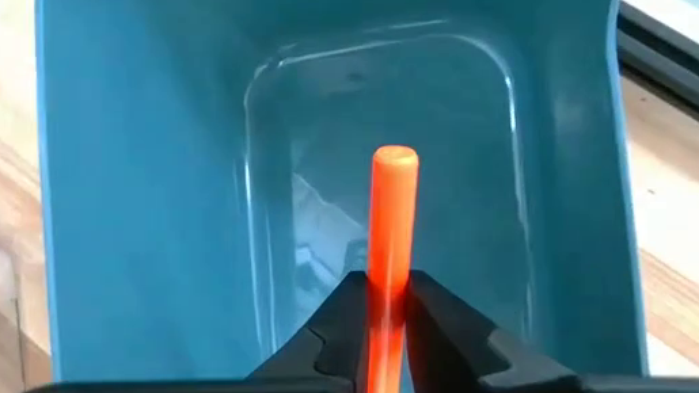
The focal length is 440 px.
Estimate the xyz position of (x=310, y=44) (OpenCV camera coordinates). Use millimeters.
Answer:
(-22, -85, 250)

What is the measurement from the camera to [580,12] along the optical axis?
0.569ft

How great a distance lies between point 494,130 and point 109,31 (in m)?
0.182

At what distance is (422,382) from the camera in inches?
3.25

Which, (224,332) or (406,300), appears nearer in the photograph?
(406,300)

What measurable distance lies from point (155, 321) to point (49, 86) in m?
0.093

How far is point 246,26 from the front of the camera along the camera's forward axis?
226 millimetres

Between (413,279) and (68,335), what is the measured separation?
0.368 ft

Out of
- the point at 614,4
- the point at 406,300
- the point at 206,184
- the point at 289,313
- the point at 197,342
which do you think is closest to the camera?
the point at 406,300

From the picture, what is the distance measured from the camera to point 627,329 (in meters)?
0.155

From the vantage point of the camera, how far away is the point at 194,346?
19.3 cm

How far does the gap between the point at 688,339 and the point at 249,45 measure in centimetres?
26.9

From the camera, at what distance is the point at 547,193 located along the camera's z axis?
217 millimetres

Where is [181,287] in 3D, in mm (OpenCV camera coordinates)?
(-73, 40, 189)

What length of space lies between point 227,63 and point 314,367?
0.205 m

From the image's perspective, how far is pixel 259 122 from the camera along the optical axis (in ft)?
0.840

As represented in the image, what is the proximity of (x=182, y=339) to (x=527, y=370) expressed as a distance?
6.41 inches

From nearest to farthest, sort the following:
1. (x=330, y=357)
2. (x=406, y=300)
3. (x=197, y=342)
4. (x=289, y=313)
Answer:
(x=330, y=357)
(x=406, y=300)
(x=197, y=342)
(x=289, y=313)

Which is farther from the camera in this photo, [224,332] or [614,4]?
[224,332]

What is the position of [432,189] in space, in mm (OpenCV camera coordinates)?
(44, -4, 238)

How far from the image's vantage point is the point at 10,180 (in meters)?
0.283

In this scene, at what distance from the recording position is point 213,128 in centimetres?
22.7

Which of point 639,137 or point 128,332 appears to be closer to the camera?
point 128,332
